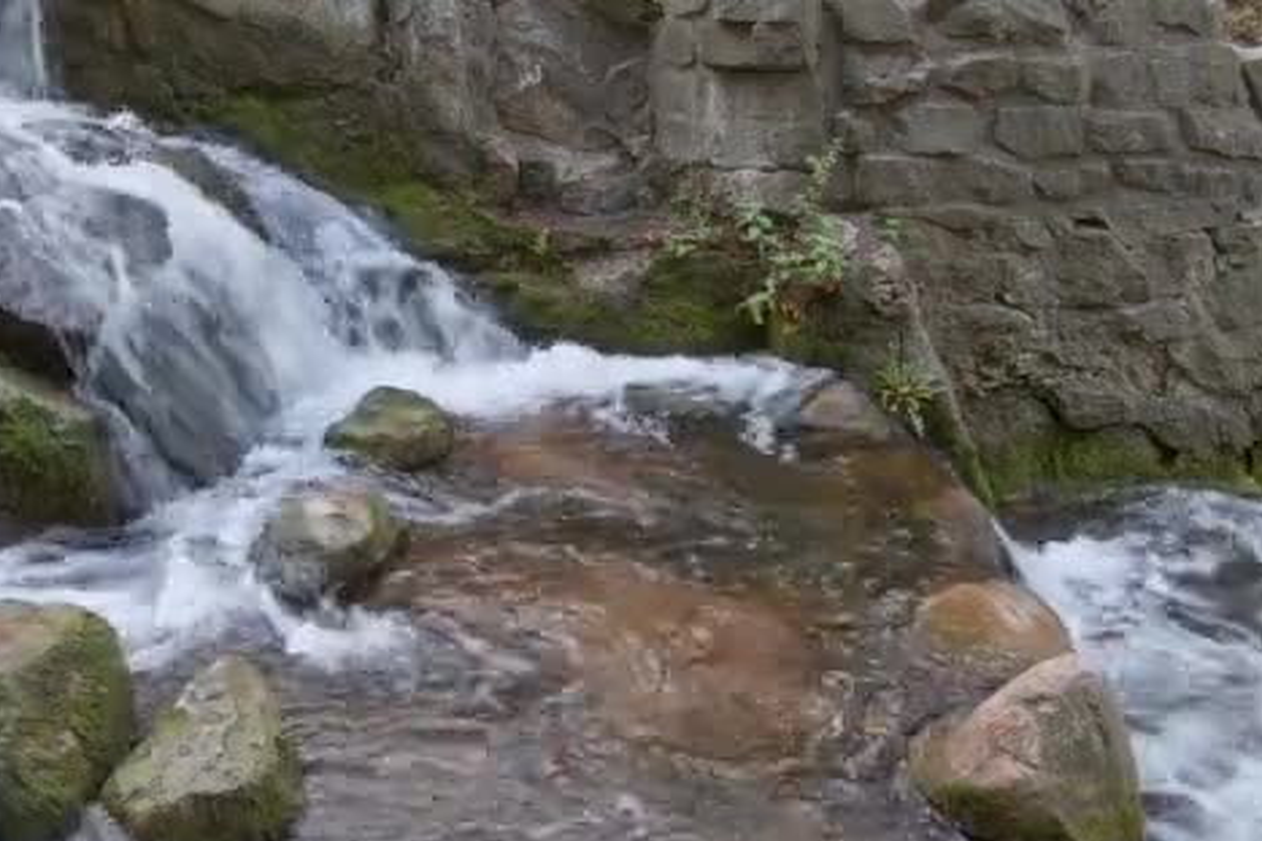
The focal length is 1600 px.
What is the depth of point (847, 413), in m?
5.668
